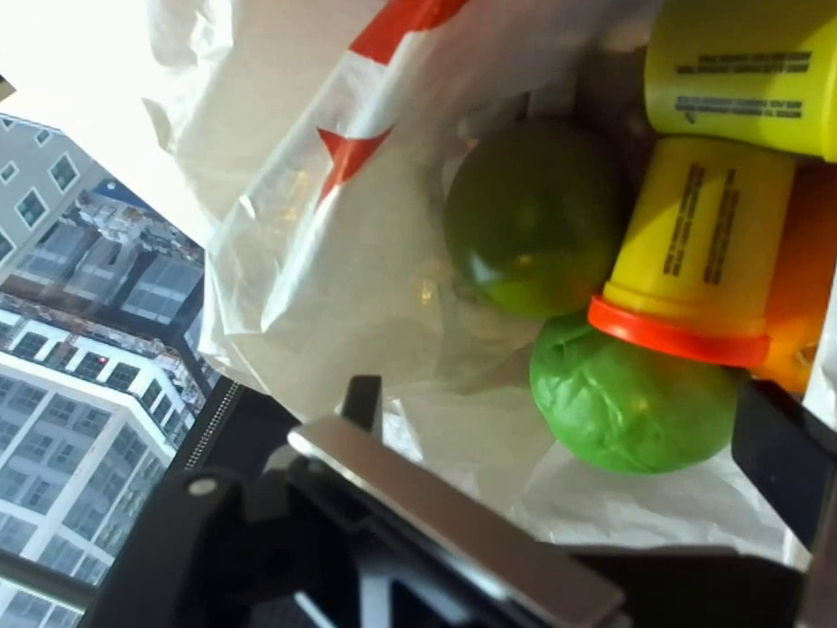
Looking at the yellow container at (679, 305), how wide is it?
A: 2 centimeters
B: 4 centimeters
B
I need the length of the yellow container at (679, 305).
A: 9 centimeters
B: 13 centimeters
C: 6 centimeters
C
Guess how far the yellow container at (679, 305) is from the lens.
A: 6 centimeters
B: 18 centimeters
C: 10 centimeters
B
